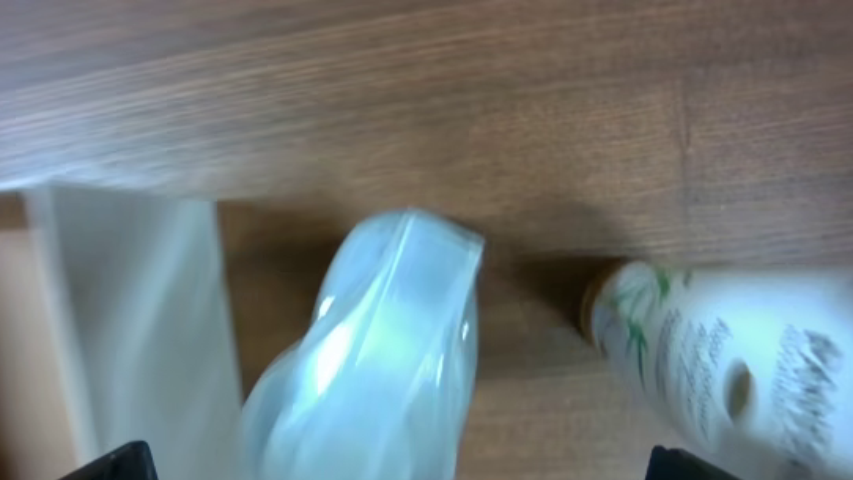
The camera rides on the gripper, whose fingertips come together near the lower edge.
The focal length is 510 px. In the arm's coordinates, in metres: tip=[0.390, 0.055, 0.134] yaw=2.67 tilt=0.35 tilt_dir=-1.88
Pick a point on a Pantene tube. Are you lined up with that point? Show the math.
Pantene tube: at (770, 356)
Going straight down, the gripper lands at: (434, 329)
Error right in the image ≈ 0.072 m
Error up in the image ≈ 0.019 m (measured parallel to the ground, though from here the point appears below the landing spot)
Image right, in the arm's axes = (cos(yaw), sin(yaw)) = (cos(2.67), sin(2.67)) = (-0.891, 0.454)
Image up, in the arm's axes = (-sin(yaw), cos(yaw)) = (-0.454, -0.891)
Move = error right · image right + error up · image up = 0.072 · (-0.891, 0.454) + 0.019 · (-0.454, -0.891) = (-0.073, 0.016) m
New position = tip + move = (0.390, 0.055) + (-0.073, 0.016) = (0.317, 0.071) m
Length of the move = √((-0.073)² + 0.016²) = 0.075 m
Lined up (within 0.02 m)? 0.075 ≥ 0.02, so no
